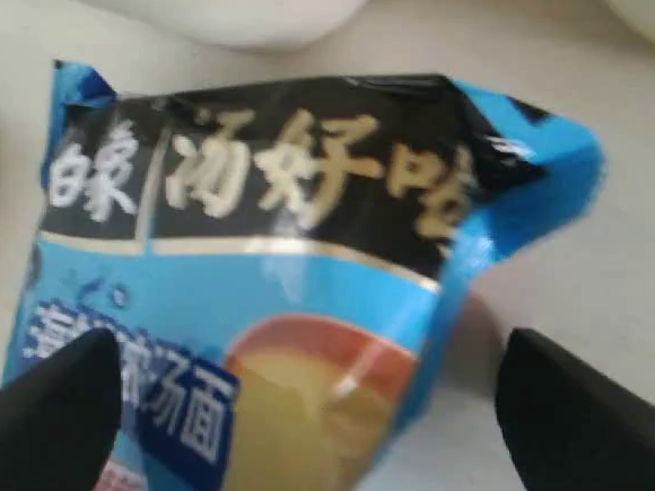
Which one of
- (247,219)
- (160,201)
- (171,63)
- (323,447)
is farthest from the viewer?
(171,63)

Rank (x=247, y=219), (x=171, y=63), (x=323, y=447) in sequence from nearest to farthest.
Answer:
(x=323, y=447) → (x=247, y=219) → (x=171, y=63)

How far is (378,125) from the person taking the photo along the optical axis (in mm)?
99

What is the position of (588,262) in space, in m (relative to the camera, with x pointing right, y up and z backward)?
(0.055, -0.003, -0.120)

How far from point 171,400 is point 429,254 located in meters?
0.061

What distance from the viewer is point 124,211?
0.457ft

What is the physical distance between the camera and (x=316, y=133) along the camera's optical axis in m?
0.105

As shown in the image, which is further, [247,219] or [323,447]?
[247,219]

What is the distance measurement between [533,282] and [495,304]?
0.033 feet

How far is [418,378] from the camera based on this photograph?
0.303 feet

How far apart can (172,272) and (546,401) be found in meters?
0.080

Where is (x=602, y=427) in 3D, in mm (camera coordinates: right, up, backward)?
(43, -28, -89)

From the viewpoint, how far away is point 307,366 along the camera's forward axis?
89 millimetres

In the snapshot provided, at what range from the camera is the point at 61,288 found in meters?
0.148

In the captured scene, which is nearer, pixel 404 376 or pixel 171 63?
pixel 404 376

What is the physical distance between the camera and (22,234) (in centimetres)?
24.5

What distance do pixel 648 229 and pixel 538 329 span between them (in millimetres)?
31

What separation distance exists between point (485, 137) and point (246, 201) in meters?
0.047

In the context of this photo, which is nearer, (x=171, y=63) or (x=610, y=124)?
(x=610, y=124)

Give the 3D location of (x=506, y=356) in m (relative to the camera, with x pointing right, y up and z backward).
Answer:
(0.039, -0.024, -0.124)

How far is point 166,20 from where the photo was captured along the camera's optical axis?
0.127 m

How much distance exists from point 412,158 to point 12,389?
7.4 cm

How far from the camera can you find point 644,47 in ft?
0.373
